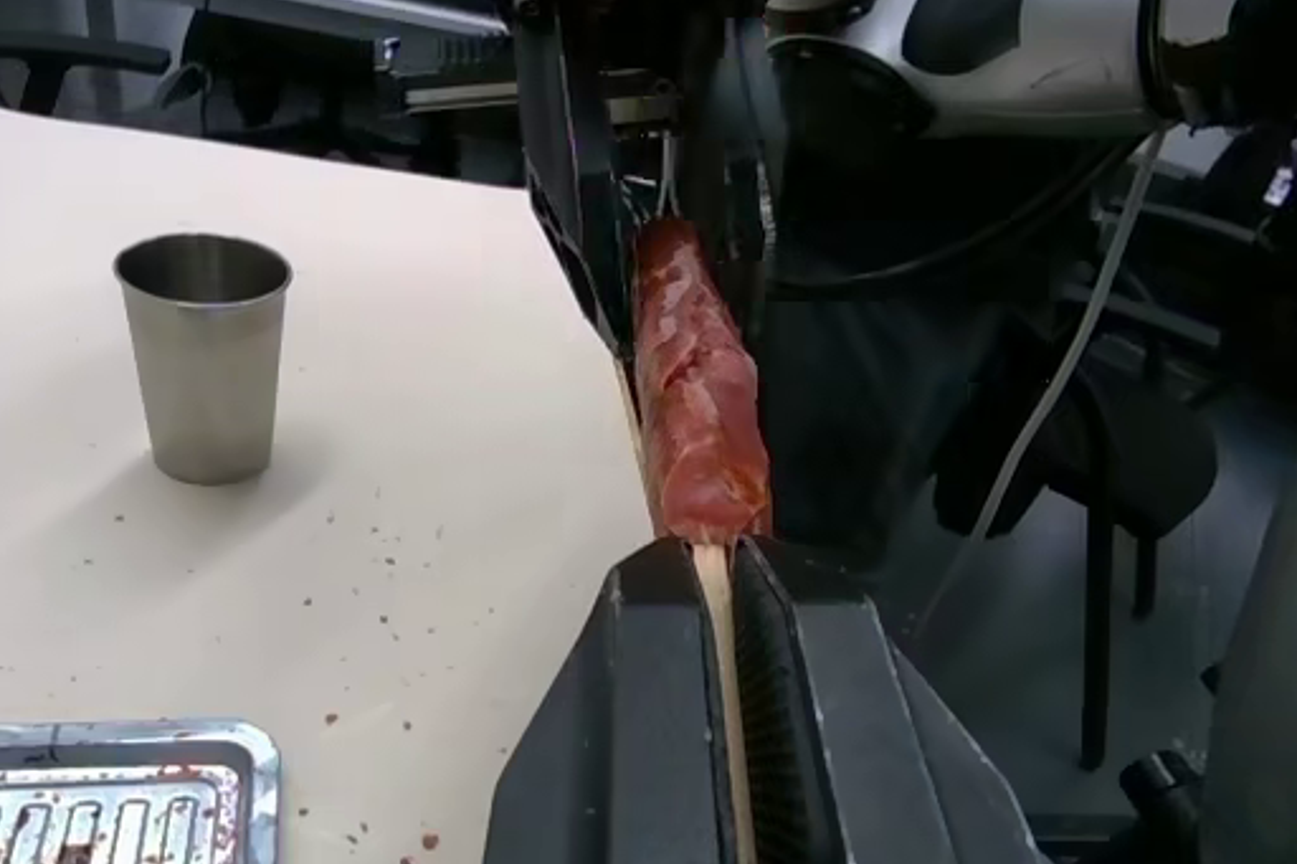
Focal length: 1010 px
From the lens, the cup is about 0.34 metres away.
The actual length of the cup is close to 0.10 metres.
